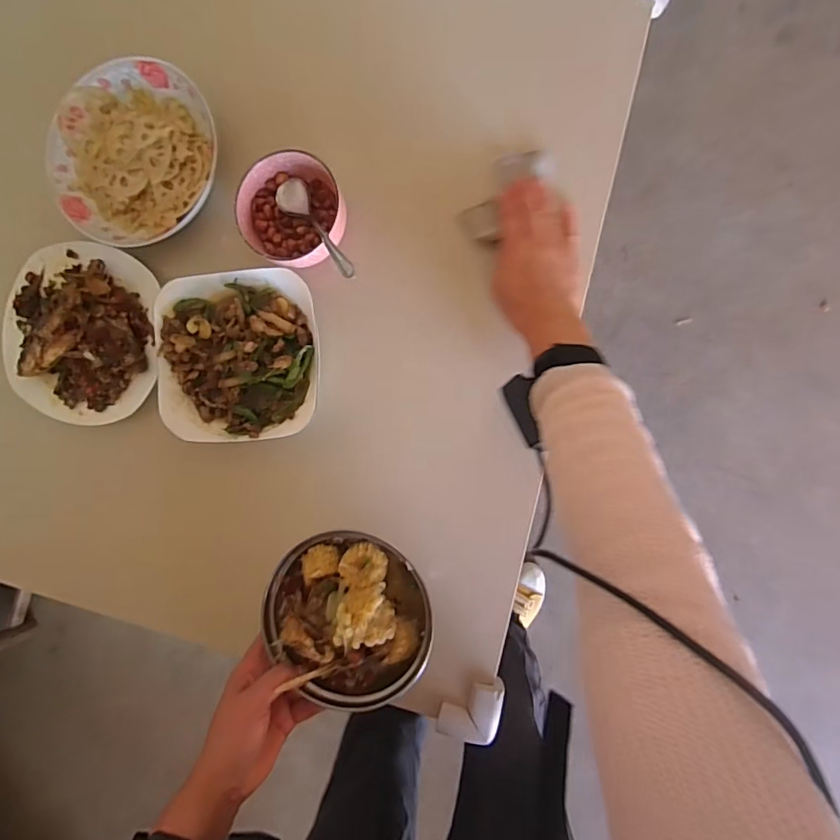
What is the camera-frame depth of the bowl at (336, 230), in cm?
51.1
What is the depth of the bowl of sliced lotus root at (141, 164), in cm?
54.8
